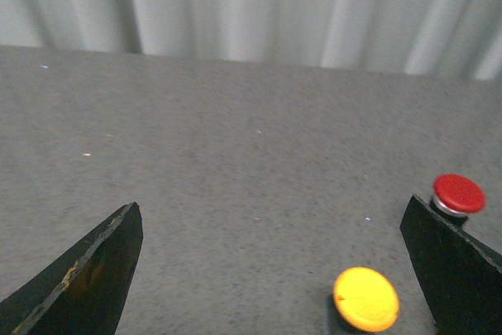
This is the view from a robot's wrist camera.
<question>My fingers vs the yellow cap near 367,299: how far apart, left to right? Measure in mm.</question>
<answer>right 71mm</answer>
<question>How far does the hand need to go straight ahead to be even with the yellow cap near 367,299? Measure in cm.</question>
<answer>about 4.7cm</answer>
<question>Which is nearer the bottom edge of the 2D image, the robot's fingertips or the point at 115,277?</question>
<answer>the point at 115,277</answer>
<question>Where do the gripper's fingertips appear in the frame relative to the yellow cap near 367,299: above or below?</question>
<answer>above</answer>
